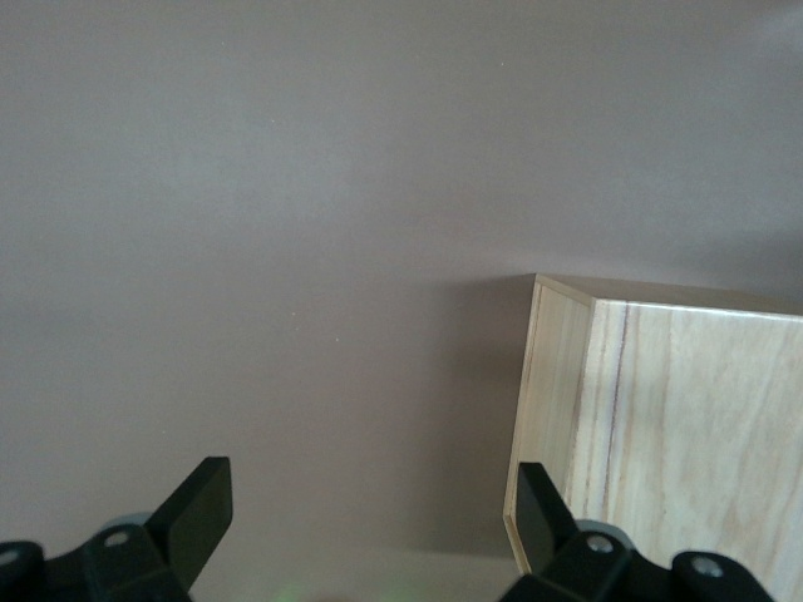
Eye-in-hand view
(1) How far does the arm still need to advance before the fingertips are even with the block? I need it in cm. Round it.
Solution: about 27 cm
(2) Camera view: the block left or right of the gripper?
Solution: right
